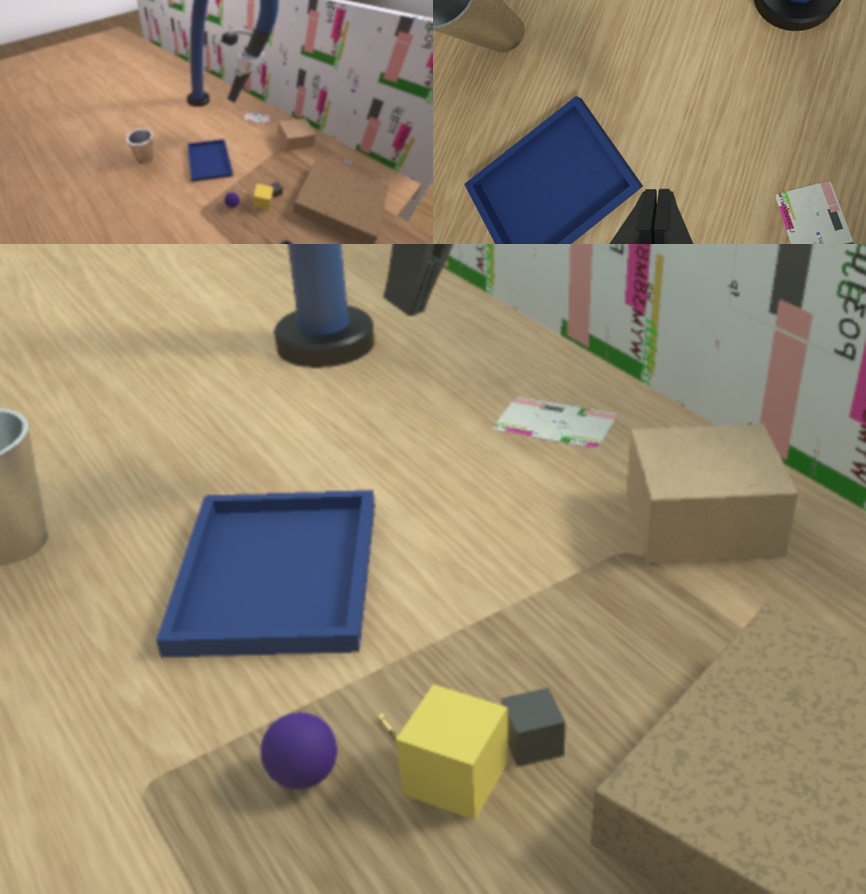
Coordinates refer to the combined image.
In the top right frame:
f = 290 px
**Question:** Must the jaws be moved left so they line up with the card? True or false?
**Answer:** false

**Question:** Where is the tray left-right relative to the gripper fingers, and how far in cm? Reply in plain English.
**Answer:** From here, 12.3cm to the left.

**Question:** How far is the tray from where the picture was taken in cm? Reply in plain English.
**Answer:** About 31.0cm.

**Question:** Tell me how far into the scene the card sits, measured from the camera. Use cm. Reply in plain English.
**Answer:** I'd estimate 26.8cm.

